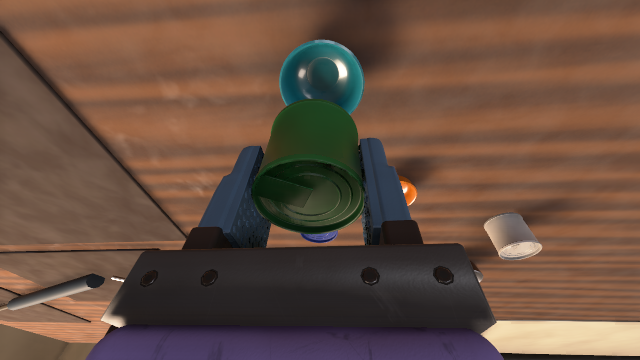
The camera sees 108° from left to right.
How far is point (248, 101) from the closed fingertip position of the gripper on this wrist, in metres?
0.15

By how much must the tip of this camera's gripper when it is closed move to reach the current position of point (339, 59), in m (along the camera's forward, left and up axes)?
(0.071, -0.020, 0.098)

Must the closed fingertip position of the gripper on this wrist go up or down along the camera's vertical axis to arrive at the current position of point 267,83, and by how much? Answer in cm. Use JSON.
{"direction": "up", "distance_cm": 8.8}

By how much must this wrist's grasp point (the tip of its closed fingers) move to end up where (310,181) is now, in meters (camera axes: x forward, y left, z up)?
(-0.029, 0.001, -0.007)

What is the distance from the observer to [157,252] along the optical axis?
72 mm

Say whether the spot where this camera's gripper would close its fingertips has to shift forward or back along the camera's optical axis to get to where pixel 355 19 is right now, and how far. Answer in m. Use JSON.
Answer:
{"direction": "forward", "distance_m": 0.059}

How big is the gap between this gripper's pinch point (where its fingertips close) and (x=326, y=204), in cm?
2.7

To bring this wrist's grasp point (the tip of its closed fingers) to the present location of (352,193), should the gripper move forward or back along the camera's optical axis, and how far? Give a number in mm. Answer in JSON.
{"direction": "back", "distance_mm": 25}

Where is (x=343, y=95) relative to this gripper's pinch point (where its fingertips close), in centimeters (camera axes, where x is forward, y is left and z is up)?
(8.9, -2.5, 7.3)

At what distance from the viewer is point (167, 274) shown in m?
0.07

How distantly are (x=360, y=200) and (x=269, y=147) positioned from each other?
0.05 meters

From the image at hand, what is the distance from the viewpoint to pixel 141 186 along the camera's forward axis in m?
0.34

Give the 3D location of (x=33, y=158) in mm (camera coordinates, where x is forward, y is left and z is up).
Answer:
(301, 366, 27)

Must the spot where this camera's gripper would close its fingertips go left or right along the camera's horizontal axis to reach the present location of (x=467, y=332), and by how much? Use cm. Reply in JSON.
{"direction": "right", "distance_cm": 3.5}

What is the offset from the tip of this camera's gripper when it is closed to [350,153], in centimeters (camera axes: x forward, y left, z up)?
(-2.8, -1.7, 0.6)

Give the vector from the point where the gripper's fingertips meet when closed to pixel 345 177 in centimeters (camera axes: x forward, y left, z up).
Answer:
(-3.2, -1.4, -0.5)

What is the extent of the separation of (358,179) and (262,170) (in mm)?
39

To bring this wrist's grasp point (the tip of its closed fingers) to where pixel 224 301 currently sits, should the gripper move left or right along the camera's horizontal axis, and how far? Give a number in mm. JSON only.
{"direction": "left", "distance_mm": 21}

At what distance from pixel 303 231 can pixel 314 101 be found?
0.07 metres

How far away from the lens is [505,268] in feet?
1.55
